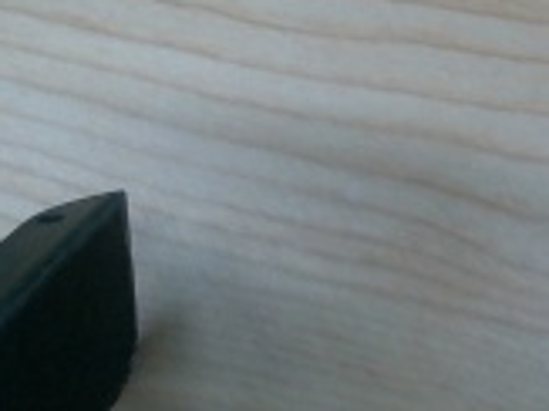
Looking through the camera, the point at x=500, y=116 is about 0.12 meters away.
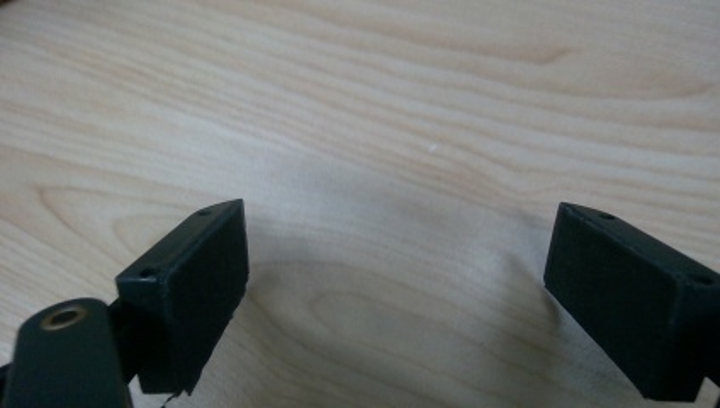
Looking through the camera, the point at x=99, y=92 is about 0.14 meters away.
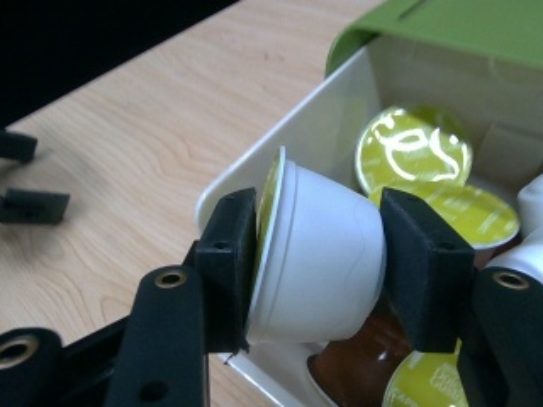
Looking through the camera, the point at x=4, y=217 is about 0.24 meters away.
